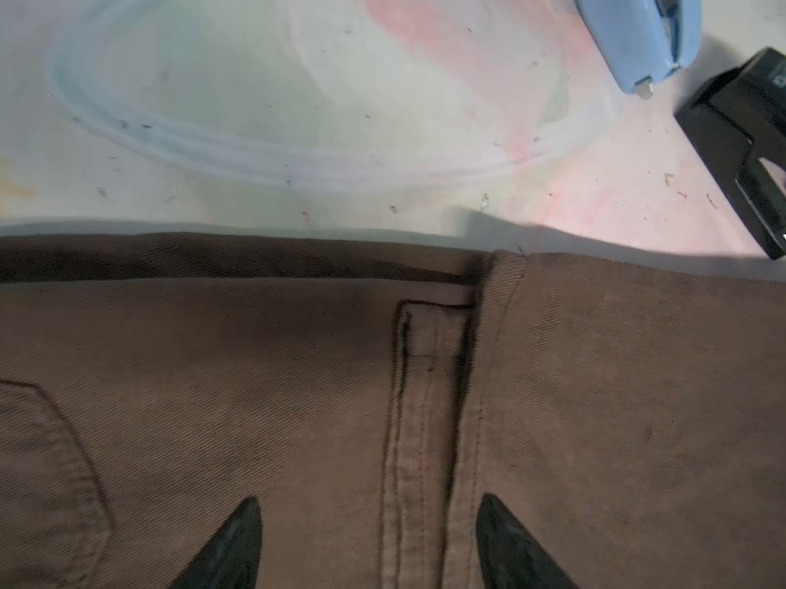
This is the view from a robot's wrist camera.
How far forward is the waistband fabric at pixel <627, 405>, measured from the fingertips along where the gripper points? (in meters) 0.067 meters.
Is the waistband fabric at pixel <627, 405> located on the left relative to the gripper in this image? No.
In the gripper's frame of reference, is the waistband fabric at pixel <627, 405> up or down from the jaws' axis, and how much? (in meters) 0.025 meters down.
